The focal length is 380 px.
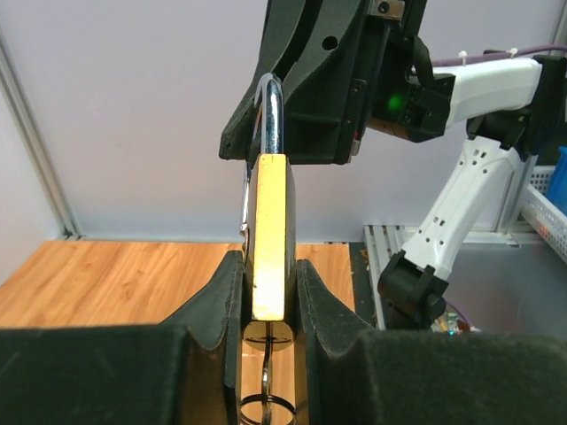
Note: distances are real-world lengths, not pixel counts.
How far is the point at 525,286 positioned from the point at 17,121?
1.054 meters

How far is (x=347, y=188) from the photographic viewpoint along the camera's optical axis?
84.1cm

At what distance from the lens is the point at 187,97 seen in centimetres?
76.1

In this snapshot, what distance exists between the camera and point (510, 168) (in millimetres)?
499

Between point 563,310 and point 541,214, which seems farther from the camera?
point 541,214

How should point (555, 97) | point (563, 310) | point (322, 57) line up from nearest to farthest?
point (322, 57) < point (555, 97) < point (563, 310)

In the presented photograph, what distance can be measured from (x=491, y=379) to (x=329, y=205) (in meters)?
0.838

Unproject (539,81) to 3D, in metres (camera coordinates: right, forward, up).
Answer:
(0.297, 0.446, 0.152)

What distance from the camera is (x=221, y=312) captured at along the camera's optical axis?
3.28 inches

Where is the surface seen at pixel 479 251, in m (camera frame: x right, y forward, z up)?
(0.398, 0.779, -0.080)

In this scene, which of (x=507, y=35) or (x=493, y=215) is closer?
(x=507, y=35)

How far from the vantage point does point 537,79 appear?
44.3 centimetres

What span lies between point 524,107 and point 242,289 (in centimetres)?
50.0

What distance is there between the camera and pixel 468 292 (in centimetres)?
68.4

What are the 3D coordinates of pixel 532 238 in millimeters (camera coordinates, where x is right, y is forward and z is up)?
(523, 804, -55)

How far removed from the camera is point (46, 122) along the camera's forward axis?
0.808 meters

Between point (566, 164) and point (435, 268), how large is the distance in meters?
0.509

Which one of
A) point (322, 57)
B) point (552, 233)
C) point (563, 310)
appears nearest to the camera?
point (322, 57)

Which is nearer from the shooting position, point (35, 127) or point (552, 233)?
point (552, 233)

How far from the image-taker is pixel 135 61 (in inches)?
28.79

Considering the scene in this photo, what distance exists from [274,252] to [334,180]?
0.742 metres

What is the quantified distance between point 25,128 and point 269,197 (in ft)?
2.940

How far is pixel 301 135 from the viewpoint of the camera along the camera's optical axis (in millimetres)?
212
